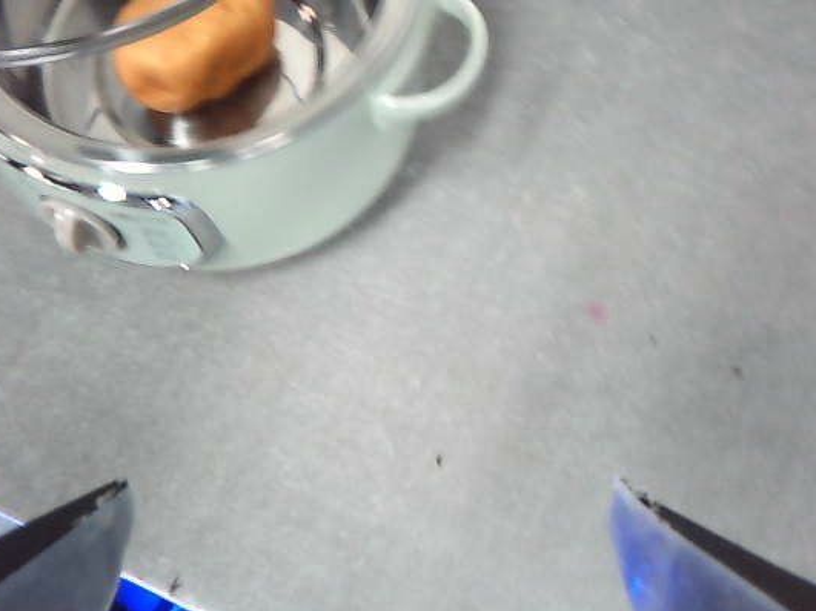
Operator: Before approaching the potato seen at <192, 49>, how far must I move horizontally and vertically to be lined up in meters?
Robot: 0.095 m left, 0.093 m up.
Operator: How deep is the potato seen at <192, 49> relative to the fingertips, in the gripper's pointing direction in meters?
Robot: Approx. 0.270 m.
